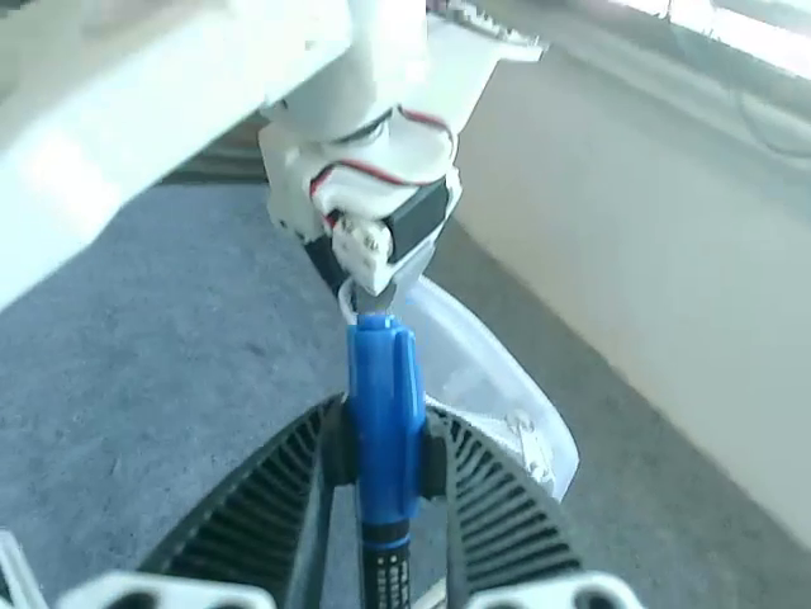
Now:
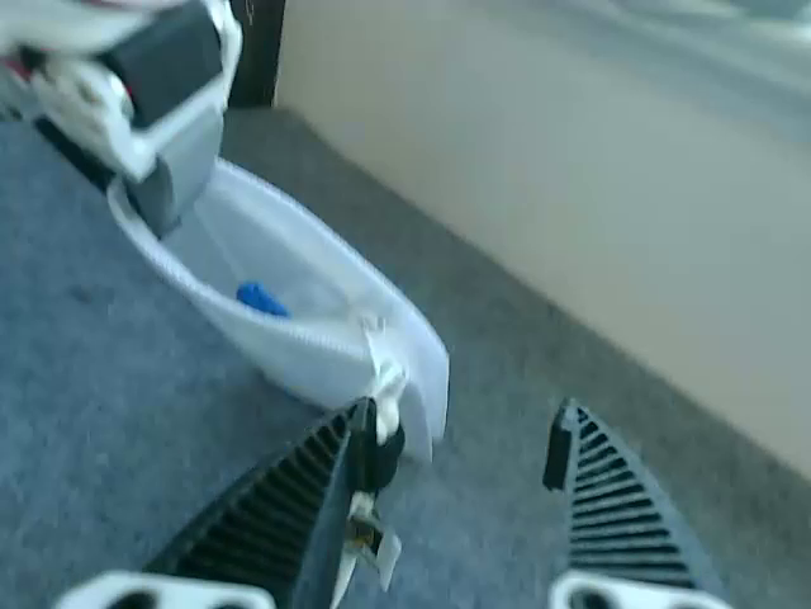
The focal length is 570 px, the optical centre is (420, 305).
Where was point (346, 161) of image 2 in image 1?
[474, 253]
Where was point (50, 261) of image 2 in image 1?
[234, 318]
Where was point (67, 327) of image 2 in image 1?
[244, 375]
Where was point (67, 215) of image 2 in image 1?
[249, 279]
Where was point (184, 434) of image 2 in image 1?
hidden
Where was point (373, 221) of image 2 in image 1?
[493, 311]
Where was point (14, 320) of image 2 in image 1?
[206, 363]
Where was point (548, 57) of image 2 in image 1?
[674, 190]
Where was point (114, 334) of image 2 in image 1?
[278, 385]
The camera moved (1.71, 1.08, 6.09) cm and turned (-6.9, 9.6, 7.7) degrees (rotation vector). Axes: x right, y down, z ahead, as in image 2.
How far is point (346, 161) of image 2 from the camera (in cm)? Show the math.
Match in image 1: (474, 253)
Lens distortion: small
With the camera's turn undone = (474, 253) rotated by (6.9, -9.6, -7.7) degrees = (366, 182)
Disparity in y = 182 − 161 = 21 px
Pixels from centre = 182 − 305 = -123 px
Depth = (focal length × move down − pixels from centre × move ahead) / disparity = (570 × 1.08 − (-123) × 6.09) / 21 = (615.6 − (-749.07)) / 21 = 1364.67 / 21 = 65.0 cm
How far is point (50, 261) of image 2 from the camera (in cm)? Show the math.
Match in image 1: (234, 318)
Lens distortion: small
With the camera's turn undone = (234, 318) rotated by (6.9, -9.6, -7.7) degrees = (120, 281)
Disparity in x = 120 − 50 = 70 px
Pixels from centre = 120 − 420 = -300 px
Depth = (focal length × move right − pixels from centre × move ahead) / disparity = (570 × 1.71 − (-300) × 6.09) / 70 = (974.7 − (-1827)) / 70 = 2801.7 / 70 = 40.0 cm
